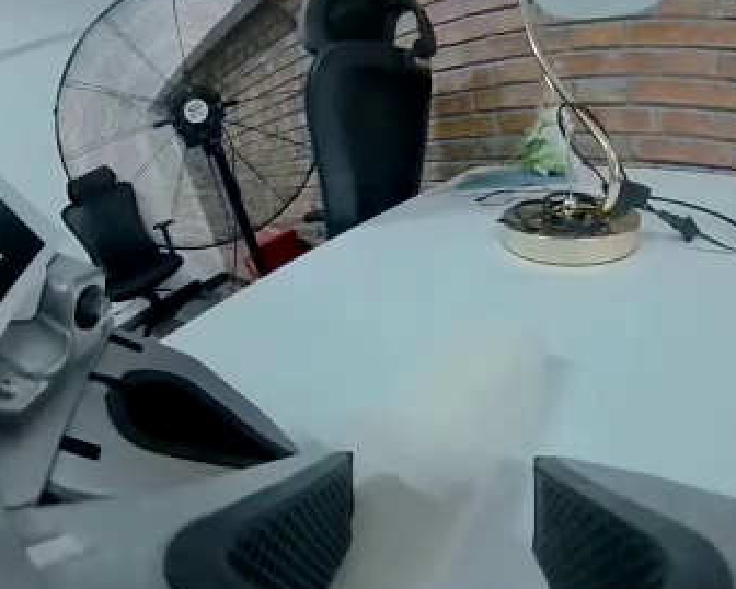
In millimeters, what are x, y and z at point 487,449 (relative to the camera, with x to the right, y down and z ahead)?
(56, 77, 146)

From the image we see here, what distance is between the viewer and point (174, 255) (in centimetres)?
228.5

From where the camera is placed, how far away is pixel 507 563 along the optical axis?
99mm

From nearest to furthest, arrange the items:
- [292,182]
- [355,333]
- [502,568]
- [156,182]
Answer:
[502,568], [355,333], [292,182], [156,182]

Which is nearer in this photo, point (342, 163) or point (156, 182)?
point (342, 163)

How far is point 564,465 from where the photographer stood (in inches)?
2.89

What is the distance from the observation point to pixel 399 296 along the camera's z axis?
0.979 ft

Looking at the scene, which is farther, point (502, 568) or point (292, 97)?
point (292, 97)

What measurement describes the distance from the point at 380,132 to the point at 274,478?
55.7 centimetres

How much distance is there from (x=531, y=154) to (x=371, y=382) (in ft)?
1.72

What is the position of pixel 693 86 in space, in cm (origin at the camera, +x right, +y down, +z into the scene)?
(58.7, -40.9, 37.2)

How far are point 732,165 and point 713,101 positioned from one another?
134mm

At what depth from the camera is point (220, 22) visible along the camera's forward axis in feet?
3.55

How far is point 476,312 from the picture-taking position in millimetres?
246

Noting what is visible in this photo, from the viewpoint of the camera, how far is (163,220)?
241.7 cm

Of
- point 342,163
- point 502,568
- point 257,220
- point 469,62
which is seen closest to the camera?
point 502,568

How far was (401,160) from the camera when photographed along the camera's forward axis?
665 millimetres

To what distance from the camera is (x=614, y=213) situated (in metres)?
0.27

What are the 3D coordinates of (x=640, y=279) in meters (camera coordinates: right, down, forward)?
(0.225, -0.014, 0.217)

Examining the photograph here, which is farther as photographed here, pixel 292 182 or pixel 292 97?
pixel 292 182

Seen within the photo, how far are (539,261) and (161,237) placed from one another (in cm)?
281.1

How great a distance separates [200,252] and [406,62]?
2560mm

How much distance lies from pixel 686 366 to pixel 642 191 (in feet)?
0.89
